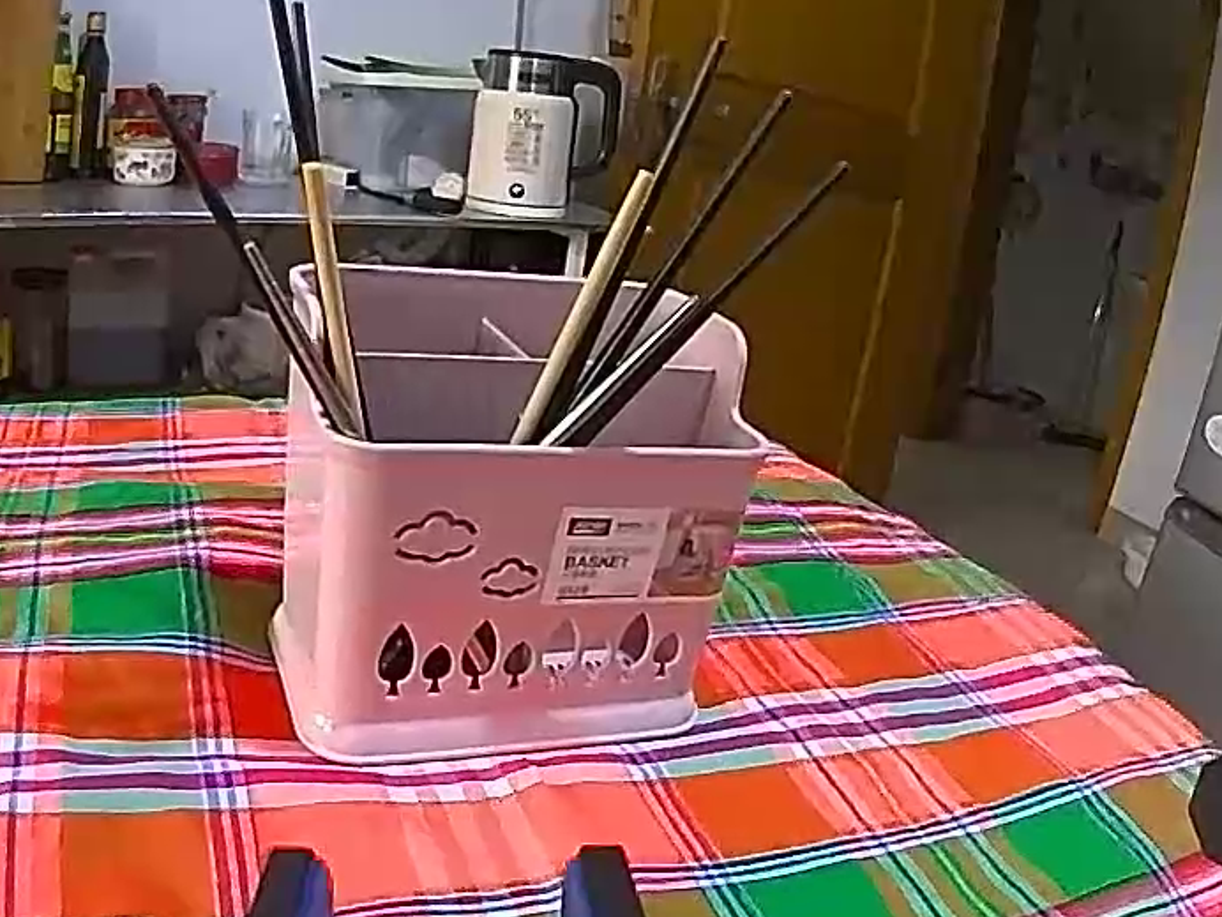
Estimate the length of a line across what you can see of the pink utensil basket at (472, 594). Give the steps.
Actual size ≈ 17.5 cm
Edges: (503, 751), (539, 275)
Apparent size = √((539 - 503)² + (751 - 275)²) = 477 px
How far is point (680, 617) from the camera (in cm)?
37.2
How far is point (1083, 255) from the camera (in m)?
3.500
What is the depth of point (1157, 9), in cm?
263.8
